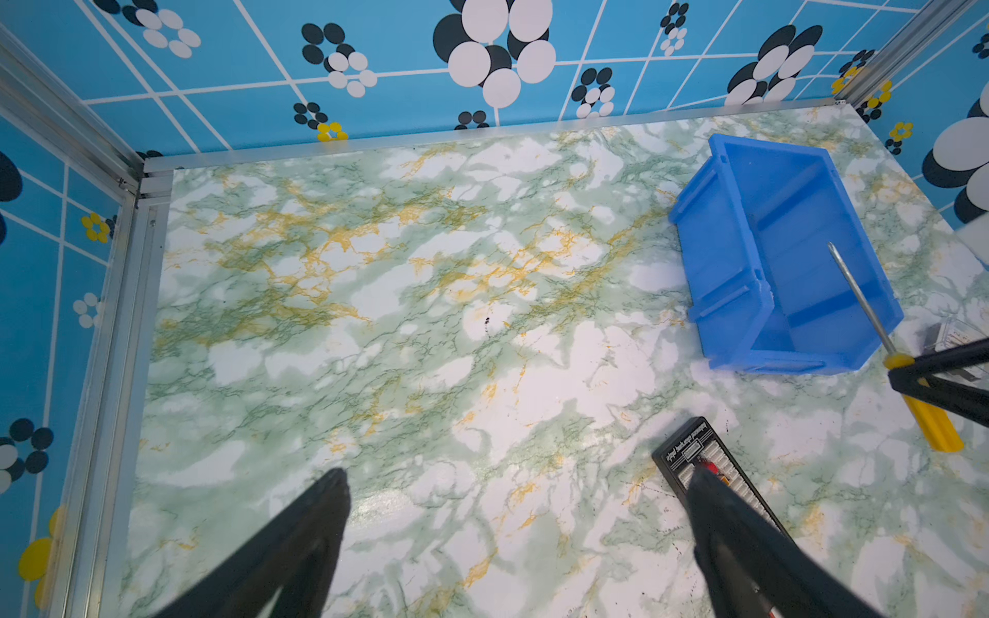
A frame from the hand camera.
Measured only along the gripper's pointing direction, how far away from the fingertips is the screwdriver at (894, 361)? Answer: About 152 mm along the axis.
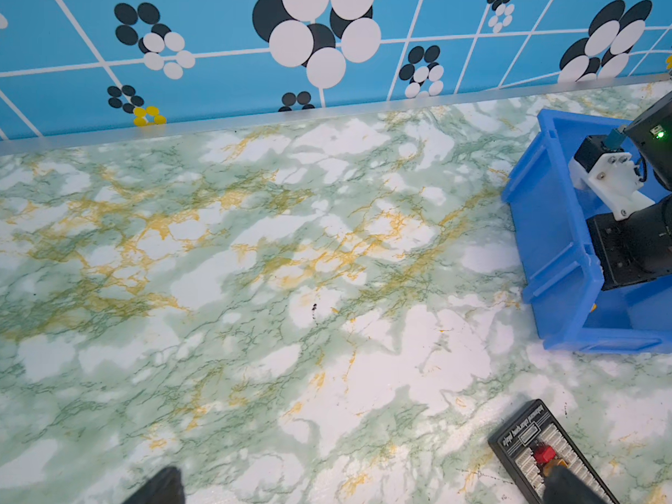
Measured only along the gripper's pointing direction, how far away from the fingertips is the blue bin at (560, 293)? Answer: About 274 mm along the axis.
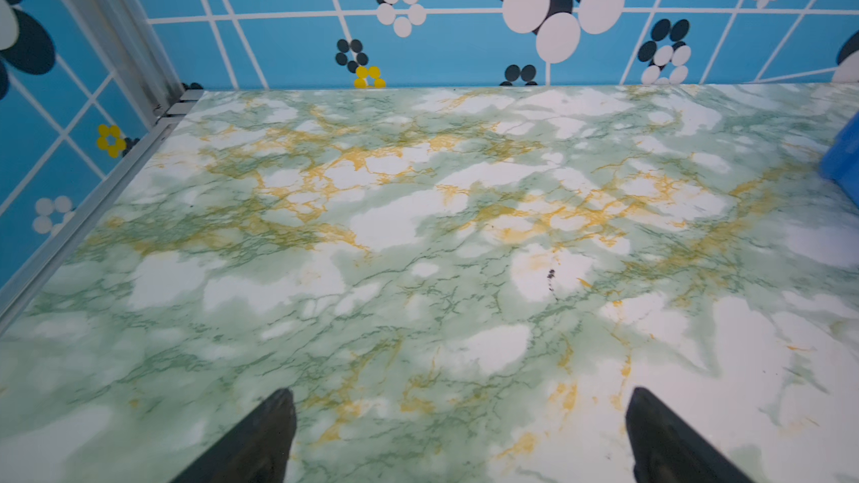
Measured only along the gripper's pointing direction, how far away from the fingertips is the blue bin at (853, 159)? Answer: About 215 mm along the axis.
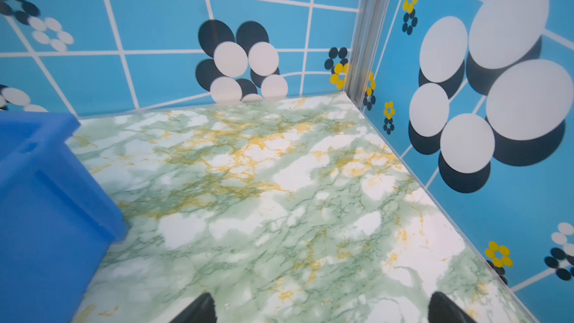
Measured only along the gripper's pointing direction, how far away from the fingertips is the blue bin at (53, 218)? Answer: About 70 mm along the axis.
